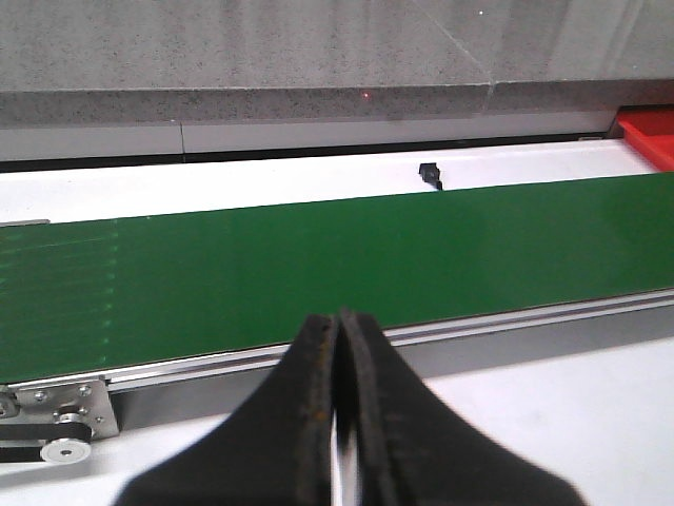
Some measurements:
**how far away is the green belt at (317, 264) from pixel (308, 386)
No need to be exact. Reply in plain English.**
13 inches or so.

**Find which of the green belt at (317, 264) and pixel (77, 90) lies farther from the camera. Reply in plain English.**
I'd go with pixel (77, 90).

**Which is closer: pixel (322, 36), pixel (308, 386)? Reply in plain English.**
Going with pixel (308, 386).

**What distance separates pixel (503, 114) from the camera? No need to be exact. Reply in plain English.**
Its depth is about 27 inches.

**Distance of pixel (207, 203) from the lens? No need to be exact. Reply in plain English.**
22 inches, roughly.

**Tell me if pixel (48, 468) is farther away than pixel (484, 409).**
no

**How far are pixel (207, 203) and pixel (48, 468) from each other? No need to be exact. Reply in plain English.**
Estimated: 11 inches.

